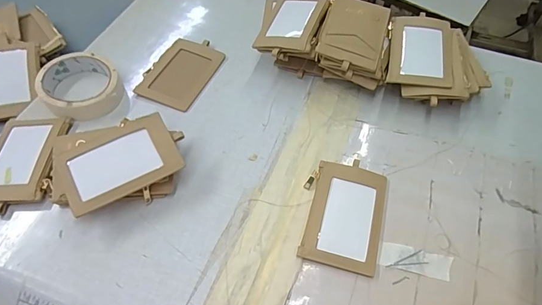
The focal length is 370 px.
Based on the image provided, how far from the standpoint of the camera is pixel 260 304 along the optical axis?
33.6 cm

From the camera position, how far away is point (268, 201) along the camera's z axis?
393mm

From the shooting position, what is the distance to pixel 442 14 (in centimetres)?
99.0

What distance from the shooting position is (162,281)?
34.7 centimetres

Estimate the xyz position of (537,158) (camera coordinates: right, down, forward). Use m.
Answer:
(0.300, 0.006, 0.409)

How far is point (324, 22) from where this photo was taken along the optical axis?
1.499 feet

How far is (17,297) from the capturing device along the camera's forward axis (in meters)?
0.350

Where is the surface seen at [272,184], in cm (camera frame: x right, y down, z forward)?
(0.2, 3.5, 40.3)

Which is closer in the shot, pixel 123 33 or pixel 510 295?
pixel 510 295

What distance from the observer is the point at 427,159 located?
1.357 feet

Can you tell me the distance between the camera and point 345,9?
1.518ft

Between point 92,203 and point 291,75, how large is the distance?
281mm

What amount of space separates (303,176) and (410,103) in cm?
17.5

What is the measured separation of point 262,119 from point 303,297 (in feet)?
0.690

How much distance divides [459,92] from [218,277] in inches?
12.96

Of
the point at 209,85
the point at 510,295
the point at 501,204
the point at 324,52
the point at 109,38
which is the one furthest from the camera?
the point at 109,38

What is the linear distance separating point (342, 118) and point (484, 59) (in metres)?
0.238

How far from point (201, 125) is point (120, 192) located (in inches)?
5.16

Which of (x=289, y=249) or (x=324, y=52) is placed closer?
(x=289, y=249)

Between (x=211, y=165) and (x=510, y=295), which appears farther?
(x=211, y=165)

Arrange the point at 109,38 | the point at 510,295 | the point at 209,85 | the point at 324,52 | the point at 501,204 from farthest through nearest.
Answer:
the point at 109,38, the point at 209,85, the point at 324,52, the point at 501,204, the point at 510,295

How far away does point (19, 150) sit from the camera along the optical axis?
1.391 feet

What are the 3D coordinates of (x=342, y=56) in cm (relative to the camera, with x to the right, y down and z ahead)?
(8.5, -11.2, 43.4)
